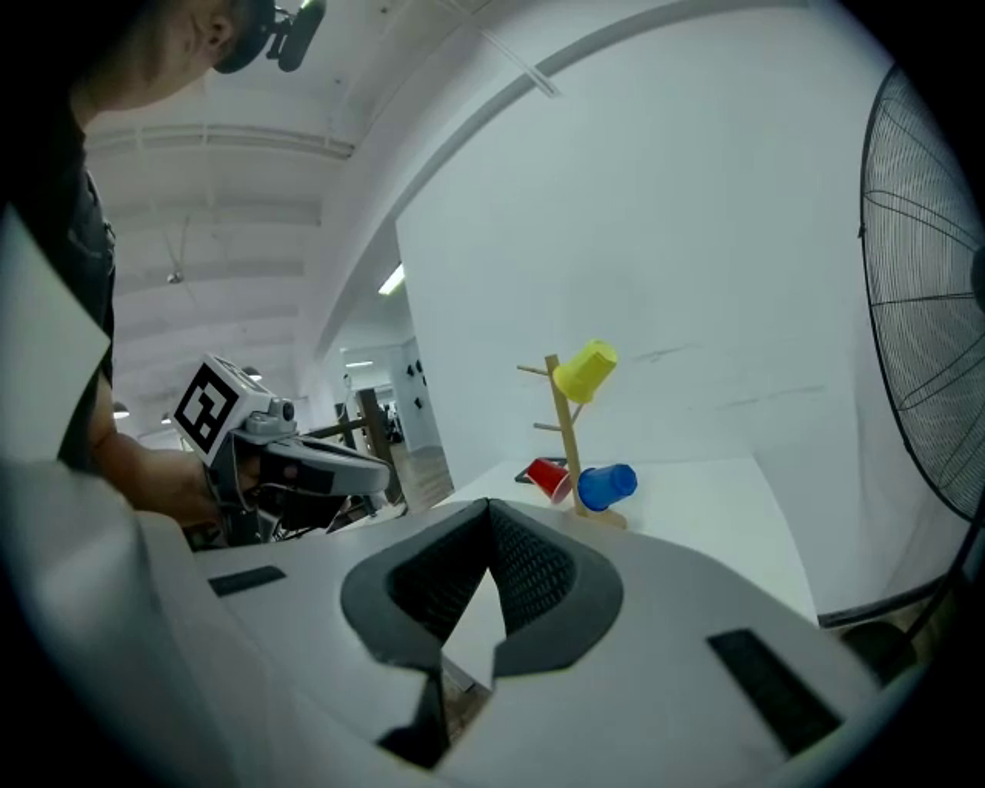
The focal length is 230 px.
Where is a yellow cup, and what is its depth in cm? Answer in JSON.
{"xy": [579, 379], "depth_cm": 30.9}
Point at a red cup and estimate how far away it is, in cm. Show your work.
Location: (545, 474)
Edge pixels: (535, 459), (567, 495)
Size in pixels = √((567 − 535)² + (495 − 459)²) = 48 px
Real size ≈ 9.0 cm
Depth = focal length × real size / size in pixels = 230 × 9.0 / 48 = 43.1 cm
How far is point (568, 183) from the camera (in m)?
0.533
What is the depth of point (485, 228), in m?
0.756
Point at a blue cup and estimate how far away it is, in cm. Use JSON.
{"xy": [604, 488], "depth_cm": 31.2}
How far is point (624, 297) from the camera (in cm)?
52.9
